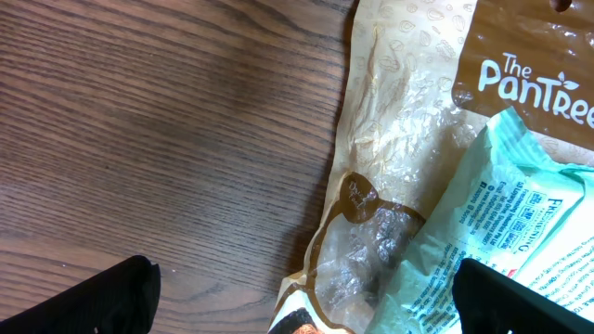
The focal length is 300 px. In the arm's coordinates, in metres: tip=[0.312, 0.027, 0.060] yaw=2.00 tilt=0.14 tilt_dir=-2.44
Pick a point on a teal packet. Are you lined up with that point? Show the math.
Teal packet: at (516, 195)
Spot straight below the gripper: (301, 189)
Offset right in the image ≈ 0.065 m
Offset up in the image ≈ 0.027 m
Image right, in the arm's axes = (cos(yaw), sin(yaw)) = (cos(2.00), sin(2.00)) = (-0.416, 0.909)
Image up, in the arm's axes = (-sin(yaw), cos(yaw)) = (-0.909, -0.416)
Move = offset right × image right + offset up × image up = 0.065 × (-0.416, 0.909) + 0.027 × (-0.909, -0.416) = (-0.052, 0.048) m
Goal = tip + move = (0.312, 0.027) + (-0.052, 0.048) = (0.260, 0.075) m
Length of the move = √((-0.052)² + 0.048²) = 0.071 m
Lined up (within 0.02 m)? 0.071 ≥ 0.02, so no
